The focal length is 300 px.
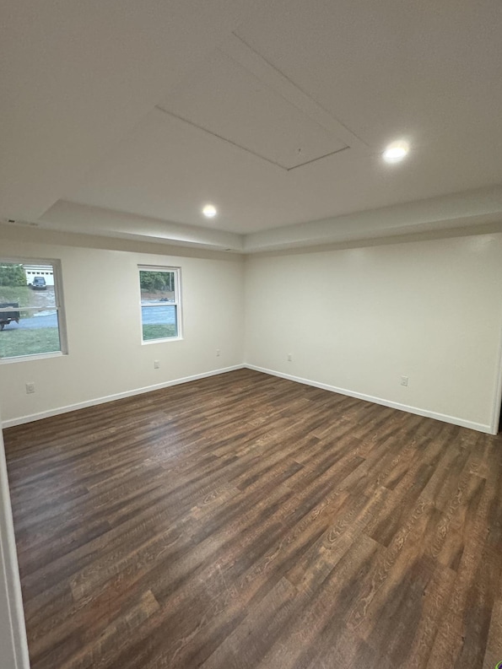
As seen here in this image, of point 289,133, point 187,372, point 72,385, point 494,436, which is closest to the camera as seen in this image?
point 289,133

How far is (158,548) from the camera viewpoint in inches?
73.9

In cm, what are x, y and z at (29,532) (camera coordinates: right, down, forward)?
(-146, 130, 201)

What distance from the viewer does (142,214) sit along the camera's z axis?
3685 mm

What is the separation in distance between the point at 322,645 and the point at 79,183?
3.52 meters

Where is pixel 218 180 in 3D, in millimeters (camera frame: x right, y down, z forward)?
(-279, -1349, 2554)

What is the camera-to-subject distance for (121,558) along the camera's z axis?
5.95ft

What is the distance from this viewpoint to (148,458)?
283 cm

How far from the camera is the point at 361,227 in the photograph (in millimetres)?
3551

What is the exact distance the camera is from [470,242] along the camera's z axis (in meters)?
3.21

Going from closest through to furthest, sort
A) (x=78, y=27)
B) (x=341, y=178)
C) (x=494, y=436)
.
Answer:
1. (x=78, y=27)
2. (x=341, y=178)
3. (x=494, y=436)

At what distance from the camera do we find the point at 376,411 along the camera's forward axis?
12.8 ft

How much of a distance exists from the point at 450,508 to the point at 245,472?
5.22 ft

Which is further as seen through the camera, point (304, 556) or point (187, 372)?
point (187, 372)

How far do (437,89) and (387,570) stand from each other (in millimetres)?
2579

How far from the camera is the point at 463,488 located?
7.89 ft

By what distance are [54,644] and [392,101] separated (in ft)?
10.1

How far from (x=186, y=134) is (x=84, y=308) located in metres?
2.86

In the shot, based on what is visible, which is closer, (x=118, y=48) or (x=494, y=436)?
(x=118, y=48)

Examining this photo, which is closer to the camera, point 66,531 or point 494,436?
point 66,531

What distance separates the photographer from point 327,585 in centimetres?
166

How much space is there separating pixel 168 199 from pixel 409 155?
88.1 inches

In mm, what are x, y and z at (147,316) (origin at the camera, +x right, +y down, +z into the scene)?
(-1602, -283, 4587)
